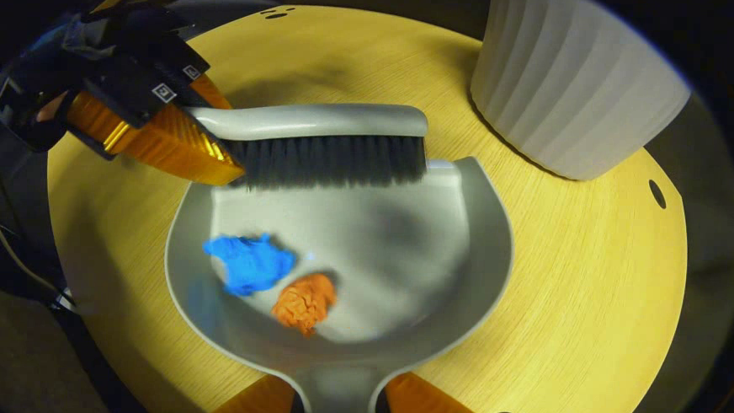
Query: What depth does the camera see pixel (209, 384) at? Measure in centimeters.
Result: 12.3 centimeters.
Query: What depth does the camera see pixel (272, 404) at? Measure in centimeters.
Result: 7.7 centimeters.
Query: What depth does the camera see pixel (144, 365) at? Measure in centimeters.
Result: 12.2 centimeters.
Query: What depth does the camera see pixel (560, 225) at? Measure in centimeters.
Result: 17.9 centimeters.
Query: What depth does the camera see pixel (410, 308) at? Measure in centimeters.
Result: 15.2 centimeters.
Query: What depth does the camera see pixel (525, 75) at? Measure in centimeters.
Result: 15.2 centimeters.
